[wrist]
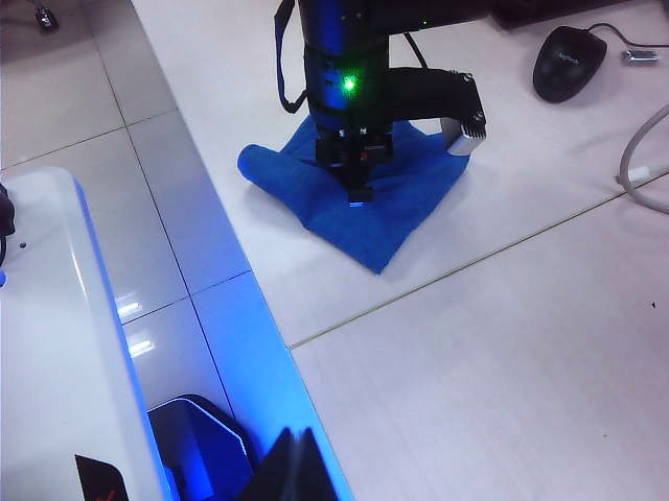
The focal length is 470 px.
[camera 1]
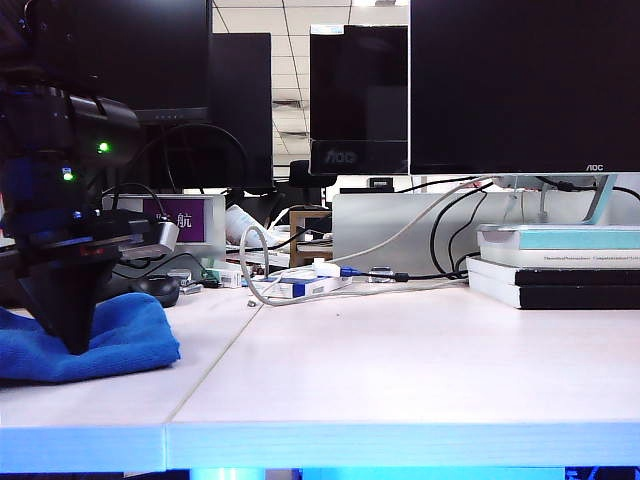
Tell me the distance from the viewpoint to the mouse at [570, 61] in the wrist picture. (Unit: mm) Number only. 483
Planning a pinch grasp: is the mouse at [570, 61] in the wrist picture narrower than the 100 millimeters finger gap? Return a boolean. true
